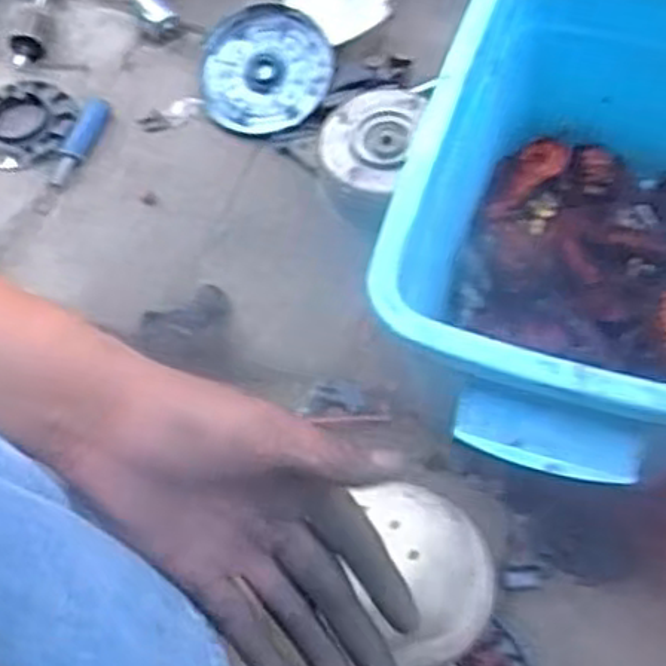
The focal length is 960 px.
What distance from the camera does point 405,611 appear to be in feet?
1.344

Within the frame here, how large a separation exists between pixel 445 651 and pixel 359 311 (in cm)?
23.4

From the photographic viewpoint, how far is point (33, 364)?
0.370 metres

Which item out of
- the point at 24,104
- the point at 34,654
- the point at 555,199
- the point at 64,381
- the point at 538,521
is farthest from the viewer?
the point at 24,104

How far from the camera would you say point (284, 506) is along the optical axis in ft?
1.347

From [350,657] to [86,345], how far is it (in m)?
0.169

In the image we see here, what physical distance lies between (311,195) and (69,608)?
414 millimetres

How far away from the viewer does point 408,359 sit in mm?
593

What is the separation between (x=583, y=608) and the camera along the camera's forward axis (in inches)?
20.50

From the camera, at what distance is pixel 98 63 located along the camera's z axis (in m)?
0.744

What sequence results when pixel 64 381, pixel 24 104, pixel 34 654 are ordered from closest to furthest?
pixel 34 654
pixel 64 381
pixel 24 104

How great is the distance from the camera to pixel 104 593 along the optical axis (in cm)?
32.4

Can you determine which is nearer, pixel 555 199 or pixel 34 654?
pixel 34 654

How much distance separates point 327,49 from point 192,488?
1.312 feet

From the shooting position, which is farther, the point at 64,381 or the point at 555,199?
the point at 555,199

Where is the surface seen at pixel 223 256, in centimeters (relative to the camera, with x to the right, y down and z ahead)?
(-7.3, -5.2, 65.8)

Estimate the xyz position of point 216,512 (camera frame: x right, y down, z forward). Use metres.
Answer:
(-0.048, 0.074, 0.406)

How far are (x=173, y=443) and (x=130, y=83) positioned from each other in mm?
437

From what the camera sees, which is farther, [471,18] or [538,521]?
[538,521]

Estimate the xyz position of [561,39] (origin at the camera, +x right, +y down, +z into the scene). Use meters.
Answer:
(0.137, -0.176, 0.569)

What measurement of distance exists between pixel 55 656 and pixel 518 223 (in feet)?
1.280

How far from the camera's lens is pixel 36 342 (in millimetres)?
374

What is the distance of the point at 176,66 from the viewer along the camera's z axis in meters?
0.736
